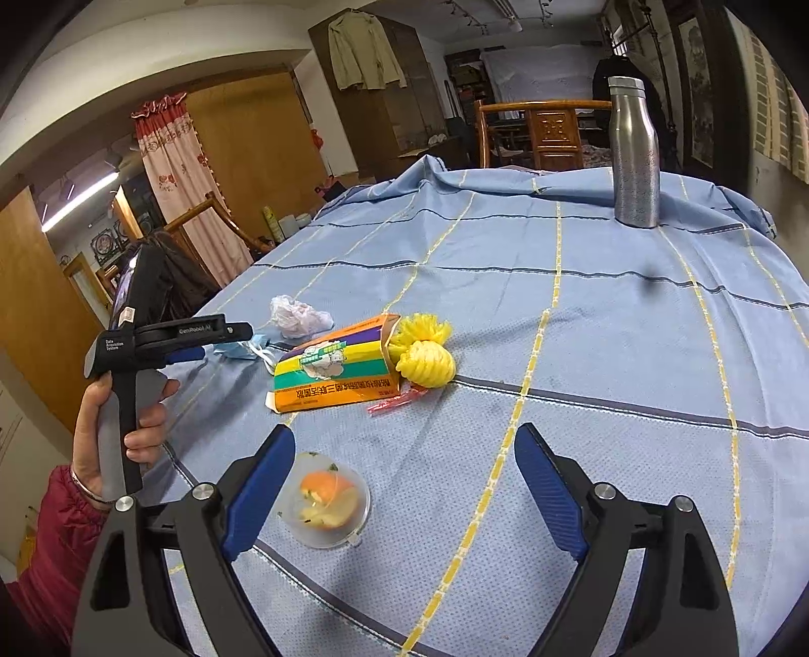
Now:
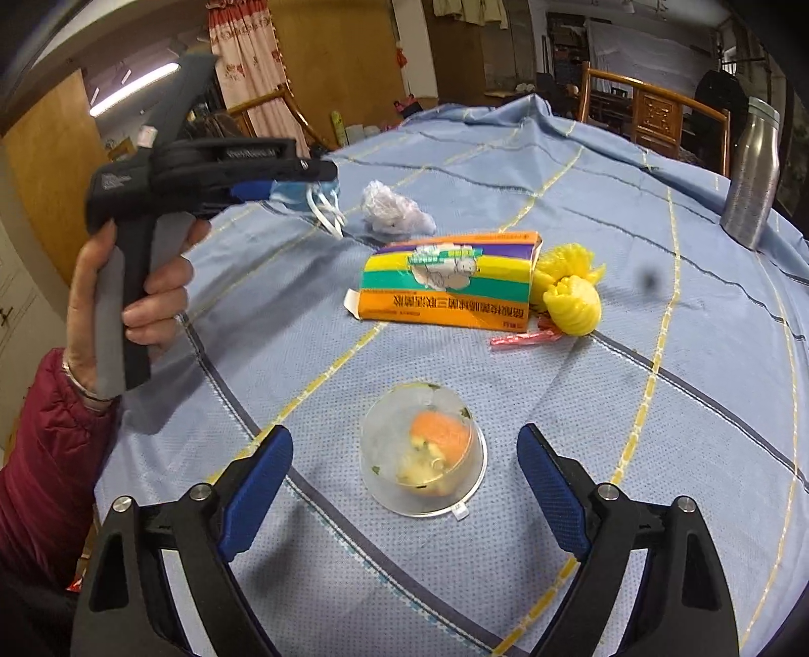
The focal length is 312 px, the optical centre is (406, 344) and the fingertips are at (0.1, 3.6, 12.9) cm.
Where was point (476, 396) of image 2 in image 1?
[361, 455]
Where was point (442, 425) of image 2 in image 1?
[319, 479]
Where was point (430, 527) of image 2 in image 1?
[337, 555]
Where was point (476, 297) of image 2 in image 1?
[353, 378]
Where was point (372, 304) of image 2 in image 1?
[284, 401]
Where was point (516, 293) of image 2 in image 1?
[379, 368]
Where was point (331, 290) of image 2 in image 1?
[258, 393]
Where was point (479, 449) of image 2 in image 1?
[361, 493]
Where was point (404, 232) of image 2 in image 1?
[306, 334]
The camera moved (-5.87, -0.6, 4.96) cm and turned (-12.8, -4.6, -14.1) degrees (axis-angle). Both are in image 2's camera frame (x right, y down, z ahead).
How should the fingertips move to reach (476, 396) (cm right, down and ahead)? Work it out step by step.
In image 1: (361, 455)
Lens distortion: small
Corrected for the turn = (361, 455) rotated by (12.8, 4.6, 14.1) degrees = (372, 371)
Disparity in x = 372 − 476 = -104 px
Pixels from centre = 372 − 406 = -34 px
Depth = (focal length × move right − pixels from centre × move ahead) / disparity = (312 × (-5.87) − (-34) × 4.96) / (-104) = (-1831.44 − (-168.64)) / (-104) = -1662.8 / (-104) = 16.0 cm
Right of the camera = (x − centre x) × depth / focal length = (476 − 406) × 16.0 / 312 = 3.6 cm
Down from the camera = (y − centre y) × depth / focal length = (396 − 344) × 16.0 / 312 = 2.7 cm
Offset = (right, down, depth) − fingertips = (3.6, 2.7, 16.0) − (0.1, 3.6, 12.9) = (3.5, -0.9, 3.1) cm
Between the fingers? no
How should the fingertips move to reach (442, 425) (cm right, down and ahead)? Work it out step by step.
In image 1: (319, 479)
Lens distortion: too large to triangulate
Depth ≈ 11.3 cm
Right of the camera = (x − centre x) × depth / focal length = (442 − 406) × 11.3 / 312 = 1.3 cm
Down from the camera = (y − centre y) × depth / focal length = (425 − 344) × 11.3 / 312 = 2.9 cm
Offset = (right, down, depth) − fingertips = (1.3, 2.9, 11.3) − (0.1, 3.6, 12.9) = (1.2, -0.7, -1.6) cm
Between the fingers? maybe
